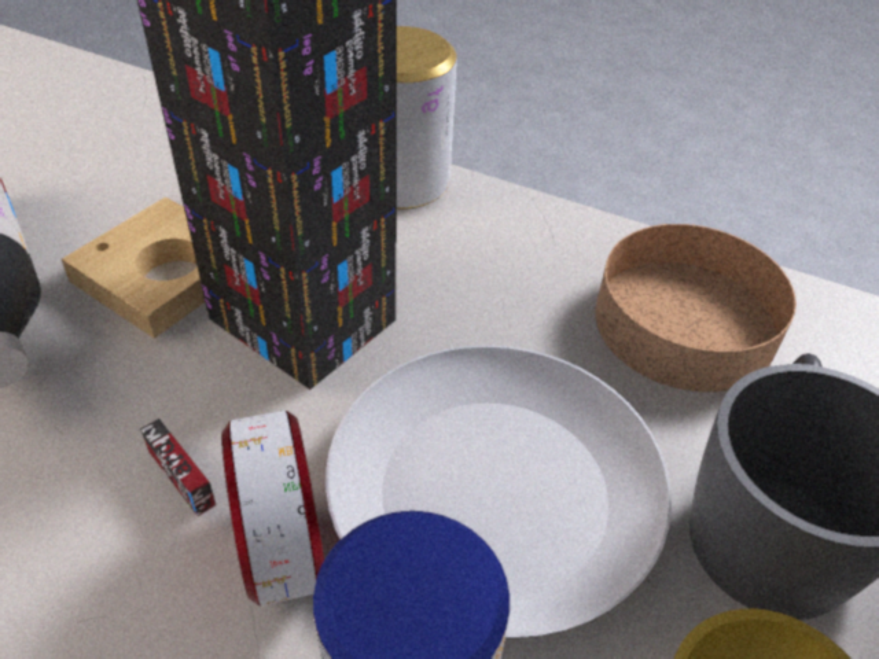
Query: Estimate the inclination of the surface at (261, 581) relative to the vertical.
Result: about 12 degrees
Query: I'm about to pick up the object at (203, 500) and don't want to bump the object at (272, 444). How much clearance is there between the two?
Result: about 0.012 metres
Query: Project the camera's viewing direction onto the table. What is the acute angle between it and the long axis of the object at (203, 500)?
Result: about 43 degrees
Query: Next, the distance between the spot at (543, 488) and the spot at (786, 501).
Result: about 0.130 metres
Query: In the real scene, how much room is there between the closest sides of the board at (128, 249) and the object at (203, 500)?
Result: about 0.083 metres
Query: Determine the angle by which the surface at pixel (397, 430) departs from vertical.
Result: about 64 degrees
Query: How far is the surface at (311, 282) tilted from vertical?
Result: about 0 degrees
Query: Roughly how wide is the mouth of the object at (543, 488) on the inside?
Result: about 0.175 metres
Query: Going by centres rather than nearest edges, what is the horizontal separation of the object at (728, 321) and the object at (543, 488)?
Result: about 0.186 metres
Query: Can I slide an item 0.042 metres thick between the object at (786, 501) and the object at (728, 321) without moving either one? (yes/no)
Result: no
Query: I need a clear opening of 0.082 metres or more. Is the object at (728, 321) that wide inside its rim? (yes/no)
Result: yes
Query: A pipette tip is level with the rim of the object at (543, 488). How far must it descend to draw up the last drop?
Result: about 0.019 metres
